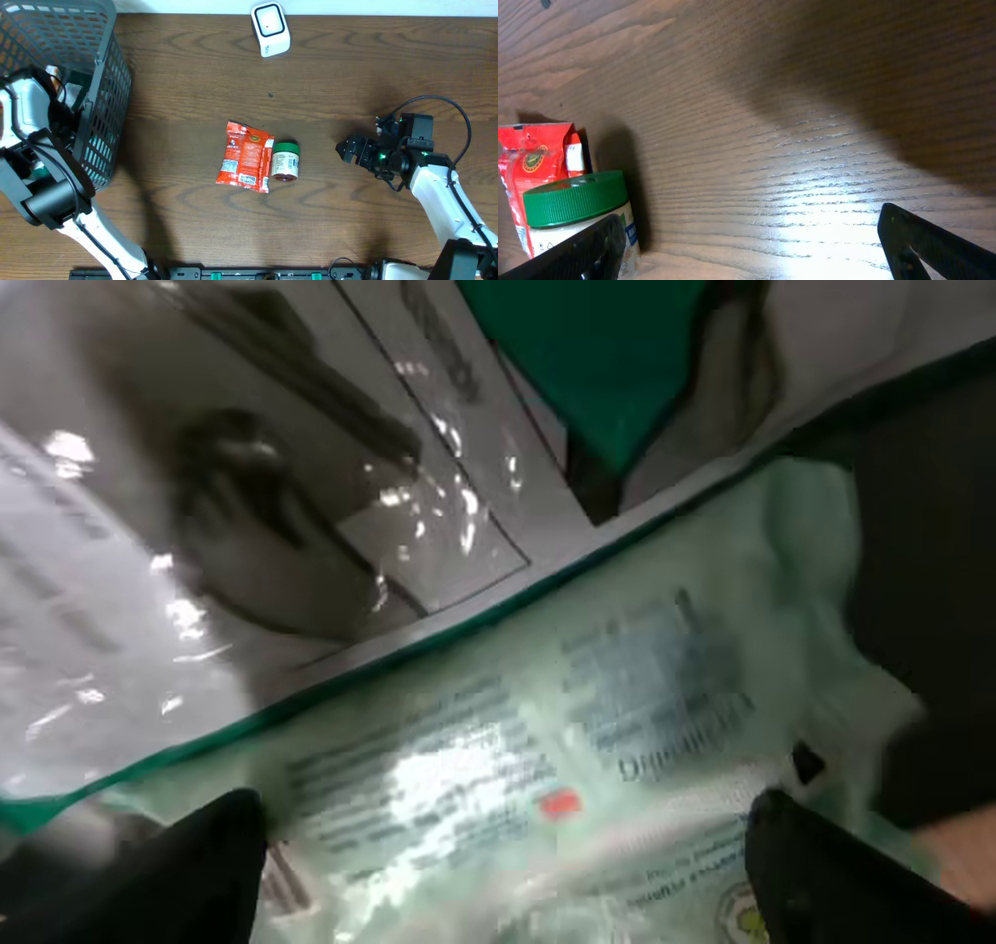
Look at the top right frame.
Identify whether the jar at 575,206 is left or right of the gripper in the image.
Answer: Left
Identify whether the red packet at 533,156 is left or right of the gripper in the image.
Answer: Left
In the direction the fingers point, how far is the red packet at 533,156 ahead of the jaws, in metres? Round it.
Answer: 0.13 m
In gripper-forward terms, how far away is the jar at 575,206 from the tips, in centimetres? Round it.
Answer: 6 cm
